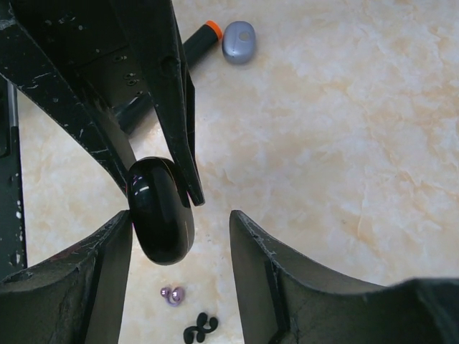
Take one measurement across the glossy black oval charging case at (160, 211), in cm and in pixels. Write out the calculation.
Actual span ≈ 5.2 cm
Opposite edges: (148, 158), (172, 263)
Span in pixels = √((172 - 148)² + (263 - 158)²) = 108 px
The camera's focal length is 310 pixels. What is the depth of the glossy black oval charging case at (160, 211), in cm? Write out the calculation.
Distance from the camera = focal length × actual span / span in pixels = 310 × 5.2 / 108 = 14.9 cm
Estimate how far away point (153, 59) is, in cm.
13.0
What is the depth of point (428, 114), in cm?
40.6
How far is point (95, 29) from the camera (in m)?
0.131
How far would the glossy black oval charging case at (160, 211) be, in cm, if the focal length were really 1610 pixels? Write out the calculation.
Distance from the camera = focal length × actual span / span in pixels = 1610 × 5.2 / 108 = 77.5 cm
